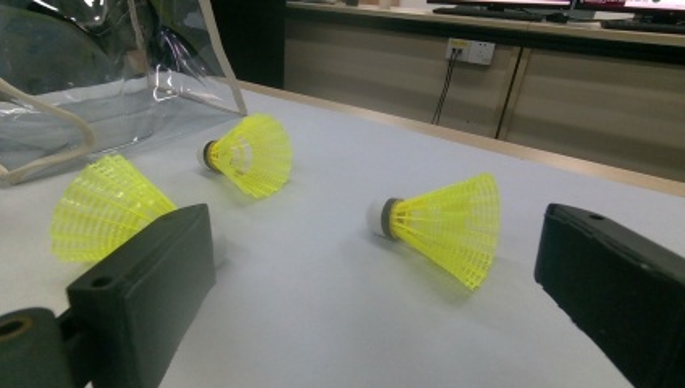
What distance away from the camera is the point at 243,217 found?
25.4cm

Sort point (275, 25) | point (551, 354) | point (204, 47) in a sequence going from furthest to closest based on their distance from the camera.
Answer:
point (275, 25) > point (204, 47) > point (551, 354)

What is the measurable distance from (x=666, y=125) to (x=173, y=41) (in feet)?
4.624

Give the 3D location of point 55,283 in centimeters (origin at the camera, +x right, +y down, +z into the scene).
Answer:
(-15.6, 4.9, 19.0)

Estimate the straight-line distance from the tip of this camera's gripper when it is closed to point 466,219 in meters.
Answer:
0.101

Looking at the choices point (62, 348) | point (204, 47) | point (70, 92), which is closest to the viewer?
point (62, 348)

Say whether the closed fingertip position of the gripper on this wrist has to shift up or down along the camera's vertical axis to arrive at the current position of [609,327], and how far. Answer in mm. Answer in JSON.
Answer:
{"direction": "down", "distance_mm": 20}

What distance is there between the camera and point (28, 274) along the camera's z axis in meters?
0.195

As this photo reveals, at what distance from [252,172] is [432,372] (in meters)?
0.212

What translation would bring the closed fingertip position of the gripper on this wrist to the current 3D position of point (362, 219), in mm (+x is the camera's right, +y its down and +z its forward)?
(6, 12, 146)

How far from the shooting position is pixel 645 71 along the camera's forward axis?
1075mm

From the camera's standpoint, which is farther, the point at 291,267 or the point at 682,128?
the point at 682,128

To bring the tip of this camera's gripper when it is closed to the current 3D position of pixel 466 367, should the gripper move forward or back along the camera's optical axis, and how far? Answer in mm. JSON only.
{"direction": "forward", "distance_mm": 47}

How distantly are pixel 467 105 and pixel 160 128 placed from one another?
1248 mm

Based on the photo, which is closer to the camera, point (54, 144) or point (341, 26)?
point (54, 144)

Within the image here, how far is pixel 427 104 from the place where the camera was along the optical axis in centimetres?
145.9

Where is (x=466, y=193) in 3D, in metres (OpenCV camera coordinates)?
(0.069, 0.000, 0.195)

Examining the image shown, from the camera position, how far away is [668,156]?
1.132 meters

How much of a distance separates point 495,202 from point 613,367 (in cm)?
9.7

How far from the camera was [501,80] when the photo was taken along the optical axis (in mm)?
1280

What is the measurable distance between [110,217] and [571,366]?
0.237 metres

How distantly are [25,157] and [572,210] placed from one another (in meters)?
0.407

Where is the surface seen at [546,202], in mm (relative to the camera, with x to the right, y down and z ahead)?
(172, 8, 294)

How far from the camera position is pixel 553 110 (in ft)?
4.065

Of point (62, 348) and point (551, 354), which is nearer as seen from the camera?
point (62, 348)

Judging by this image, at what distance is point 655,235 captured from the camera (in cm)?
25.9

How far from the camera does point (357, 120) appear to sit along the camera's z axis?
17.80 inches
